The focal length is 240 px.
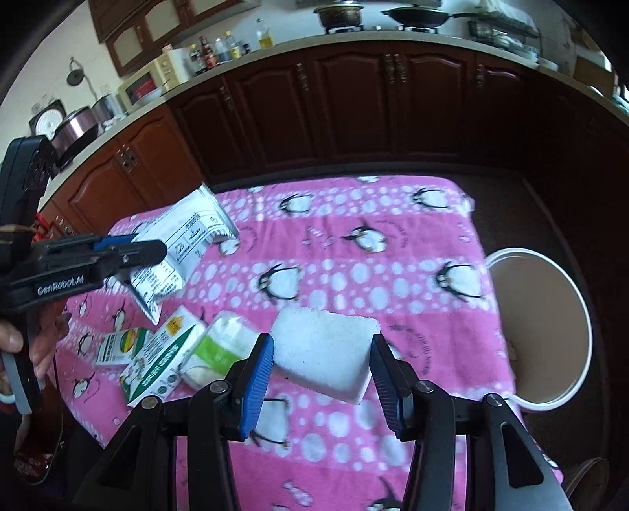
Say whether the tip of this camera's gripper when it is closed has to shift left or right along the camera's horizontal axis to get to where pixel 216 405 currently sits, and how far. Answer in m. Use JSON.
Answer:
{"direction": "left", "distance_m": 0.034}

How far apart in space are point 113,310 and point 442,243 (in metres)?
0.507

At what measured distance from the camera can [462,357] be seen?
6.73 inches

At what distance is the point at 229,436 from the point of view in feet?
0.207

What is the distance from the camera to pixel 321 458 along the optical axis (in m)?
0.144

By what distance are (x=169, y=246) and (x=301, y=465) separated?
199mm

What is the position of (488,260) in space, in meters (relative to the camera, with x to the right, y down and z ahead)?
(0.262, -0.029, 0.305)

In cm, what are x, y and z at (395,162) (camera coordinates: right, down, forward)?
(42.5, -63.5, 115.4)

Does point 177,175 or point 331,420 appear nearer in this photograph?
point 331,420

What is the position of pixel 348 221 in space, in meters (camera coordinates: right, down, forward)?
(0.040, -0.074, 0.299)

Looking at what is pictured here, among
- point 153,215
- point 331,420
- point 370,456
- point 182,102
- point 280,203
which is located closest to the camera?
point 370,456

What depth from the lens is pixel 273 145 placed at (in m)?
1.155

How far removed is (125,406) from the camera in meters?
0.183

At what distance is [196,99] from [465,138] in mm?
1418

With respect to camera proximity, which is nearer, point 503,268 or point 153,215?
point 503,268

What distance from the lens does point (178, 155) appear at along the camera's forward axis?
109.4cm

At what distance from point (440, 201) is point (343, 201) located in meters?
0.135

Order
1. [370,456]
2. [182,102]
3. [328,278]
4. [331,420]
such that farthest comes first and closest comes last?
[182,102]
[328,278]
[331,420]
[370,456]

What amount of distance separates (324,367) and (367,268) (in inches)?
6.37

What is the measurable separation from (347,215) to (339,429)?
247mm

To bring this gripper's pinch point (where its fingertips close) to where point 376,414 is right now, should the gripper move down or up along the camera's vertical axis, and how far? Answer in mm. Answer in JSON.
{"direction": "down", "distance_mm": 68}

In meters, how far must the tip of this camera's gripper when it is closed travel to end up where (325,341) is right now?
0.015

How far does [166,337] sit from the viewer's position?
0.206m

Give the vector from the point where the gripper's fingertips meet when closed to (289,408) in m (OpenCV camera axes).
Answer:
(-0.024, 0.072, 0.055)

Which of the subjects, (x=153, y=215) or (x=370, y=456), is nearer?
(x=370, y=456)

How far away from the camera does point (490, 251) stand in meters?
0.824

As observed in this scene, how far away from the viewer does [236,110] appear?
3.195ft
